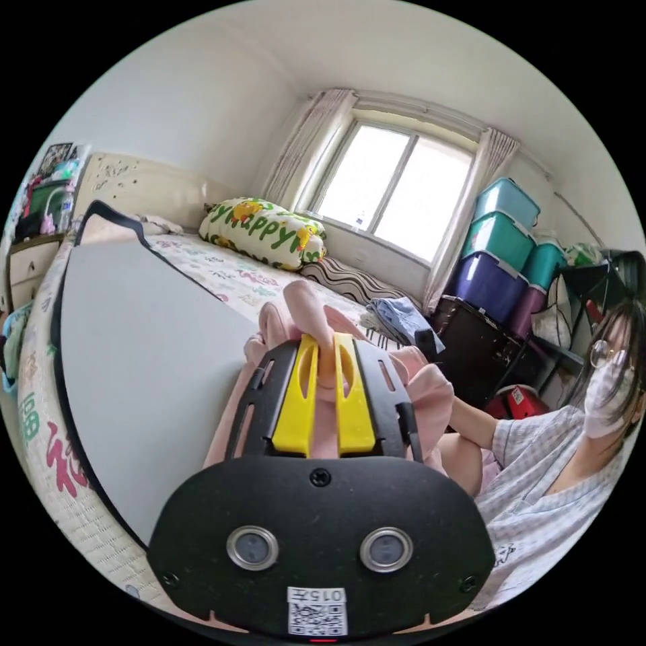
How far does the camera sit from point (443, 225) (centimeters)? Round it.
It's roughly 155 cm from the lens.

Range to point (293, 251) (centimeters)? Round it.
The camera is 135 cm from point (293, 251).

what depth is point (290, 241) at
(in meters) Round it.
It's 1.33 m away.

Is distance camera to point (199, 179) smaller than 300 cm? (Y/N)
Y

